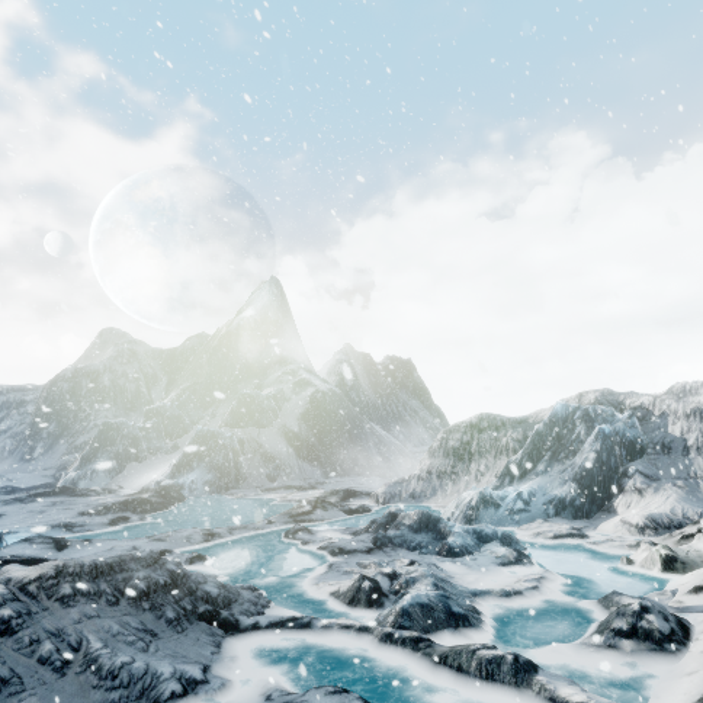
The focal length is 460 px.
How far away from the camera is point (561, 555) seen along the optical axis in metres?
15.5

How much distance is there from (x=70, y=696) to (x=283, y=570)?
8878mm

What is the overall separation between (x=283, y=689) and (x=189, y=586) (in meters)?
3.67

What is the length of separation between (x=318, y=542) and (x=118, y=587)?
958cm

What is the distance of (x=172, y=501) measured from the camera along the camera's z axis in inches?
1312

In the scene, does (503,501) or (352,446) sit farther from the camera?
(352,446)

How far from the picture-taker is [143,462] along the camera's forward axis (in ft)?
164

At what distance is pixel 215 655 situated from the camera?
7.94m

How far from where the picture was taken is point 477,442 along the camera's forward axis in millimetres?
30013

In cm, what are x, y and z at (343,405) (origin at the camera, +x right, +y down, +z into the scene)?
(-122, 666, 5597)

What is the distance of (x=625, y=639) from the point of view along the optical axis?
818 cm

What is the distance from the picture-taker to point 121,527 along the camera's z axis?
76.1 ft

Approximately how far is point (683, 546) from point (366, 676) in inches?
387

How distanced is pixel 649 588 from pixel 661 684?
572 centimetres

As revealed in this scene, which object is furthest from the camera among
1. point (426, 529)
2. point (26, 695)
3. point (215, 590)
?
point (426, 529)

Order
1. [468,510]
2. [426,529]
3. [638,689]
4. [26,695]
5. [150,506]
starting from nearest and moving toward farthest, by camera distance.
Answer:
[26,695]
[638,689]
[426,529]
[468,510]
[150,506]

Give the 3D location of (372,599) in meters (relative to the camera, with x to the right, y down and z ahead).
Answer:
(0.40, 5.41, 10.40)

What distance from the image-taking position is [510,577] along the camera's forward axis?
12.4m

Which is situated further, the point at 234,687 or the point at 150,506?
the point at 150,506

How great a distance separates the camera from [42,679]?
21.8ft

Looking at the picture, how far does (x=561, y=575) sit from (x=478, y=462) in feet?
53.9

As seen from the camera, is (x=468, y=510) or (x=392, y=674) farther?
(x=468, y=510)

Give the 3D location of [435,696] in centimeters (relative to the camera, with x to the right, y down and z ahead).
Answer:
(117, 503, 707)
